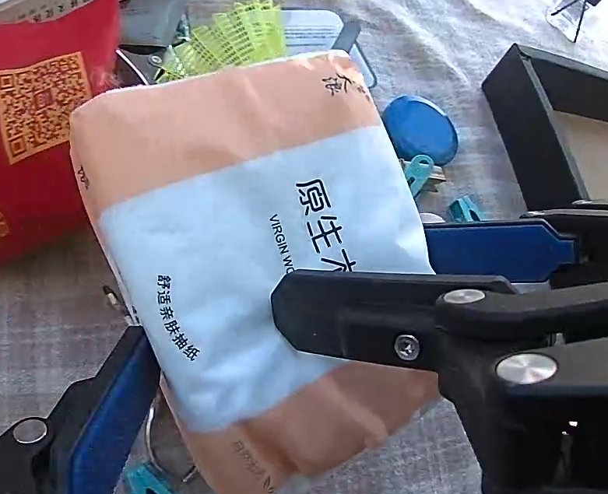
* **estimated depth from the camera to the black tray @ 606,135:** 35.1 centimeters
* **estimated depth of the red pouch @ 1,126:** 14.1 centimeters
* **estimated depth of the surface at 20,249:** 16.4 centimeters
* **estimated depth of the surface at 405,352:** 8.3 centimeters
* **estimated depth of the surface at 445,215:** 26.3 centimeters
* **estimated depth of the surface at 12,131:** 14.2 centimeters
